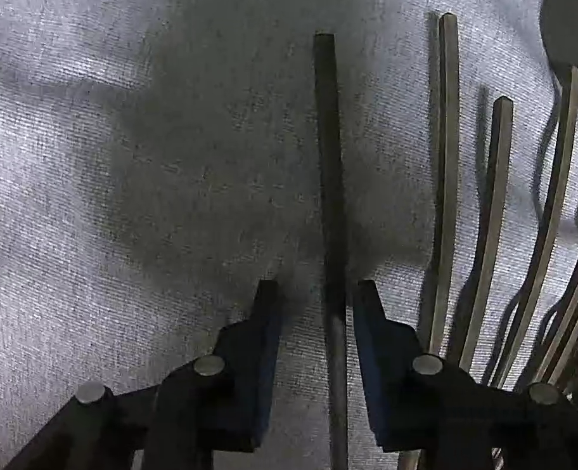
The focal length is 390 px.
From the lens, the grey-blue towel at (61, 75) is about 0.107 m away.
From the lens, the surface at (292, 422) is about 0.134 m away.
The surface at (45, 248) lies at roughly 0.114 m from the camera.
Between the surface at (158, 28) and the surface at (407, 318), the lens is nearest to the surface at (158, 28).
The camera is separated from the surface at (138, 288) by 0.120 m.
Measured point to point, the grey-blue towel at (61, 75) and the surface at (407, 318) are 0.149 m apart.
